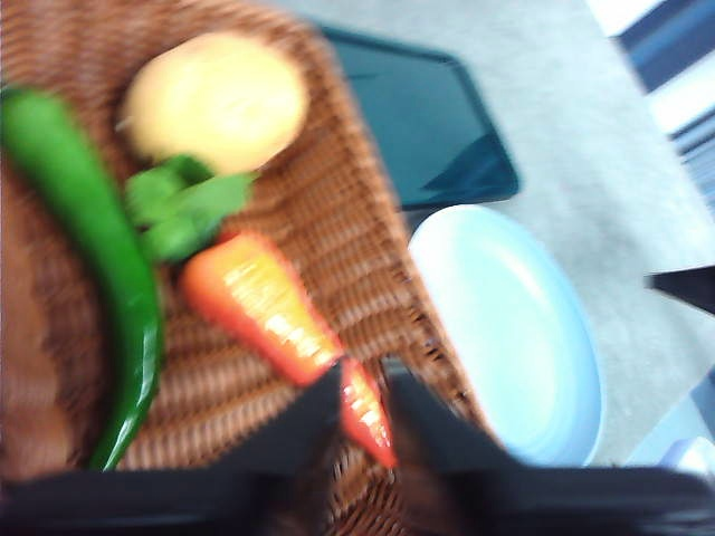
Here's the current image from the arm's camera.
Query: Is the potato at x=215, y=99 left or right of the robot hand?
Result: The answer is left.
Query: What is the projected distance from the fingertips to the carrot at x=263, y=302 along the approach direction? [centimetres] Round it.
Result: That'd be 10cm.
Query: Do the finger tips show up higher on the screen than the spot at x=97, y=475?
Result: Yes.
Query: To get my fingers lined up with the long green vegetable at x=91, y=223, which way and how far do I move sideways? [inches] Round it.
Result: Looks like 4in left.
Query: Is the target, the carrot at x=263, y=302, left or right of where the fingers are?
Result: Hmm, left.
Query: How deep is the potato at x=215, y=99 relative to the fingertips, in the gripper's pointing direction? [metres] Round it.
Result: About 0.13m, forward only.
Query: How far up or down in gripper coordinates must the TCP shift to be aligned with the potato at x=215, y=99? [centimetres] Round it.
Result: You'd move 6cm up.
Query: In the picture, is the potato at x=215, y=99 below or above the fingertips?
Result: In the picture, the potato at x=215, y=99 is above the fingertips.
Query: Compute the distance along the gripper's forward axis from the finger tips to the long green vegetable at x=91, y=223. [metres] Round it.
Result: Approximately 0.09m.
